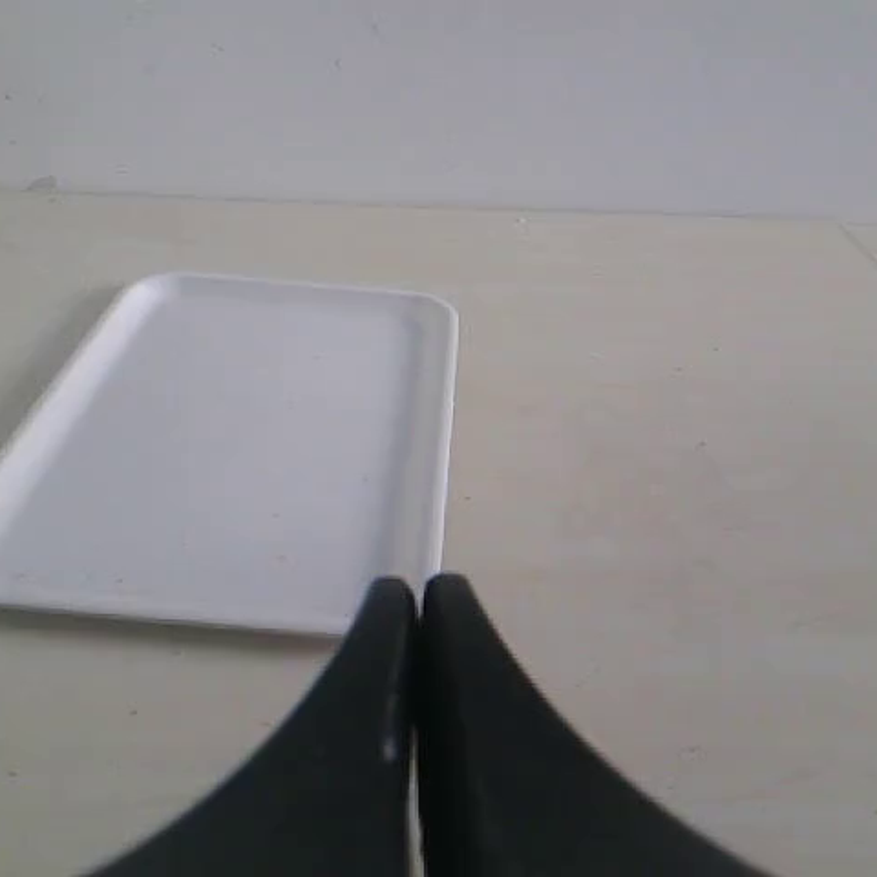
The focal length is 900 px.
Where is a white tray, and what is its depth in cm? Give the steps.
Pixel: (232, 457)
Edge pixels: (18, 434), (446, 469)
Apparent span = sqrt((446 - 18)^2 + (469 - 434)^2) = 429 px
Actual span: about 19.4 cm
Depth = focal length * actual span / apparent span = 900 * 19.4 / 429 = 40.7 cm
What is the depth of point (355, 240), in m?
0.61
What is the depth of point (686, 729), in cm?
31.2
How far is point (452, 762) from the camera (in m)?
0.08
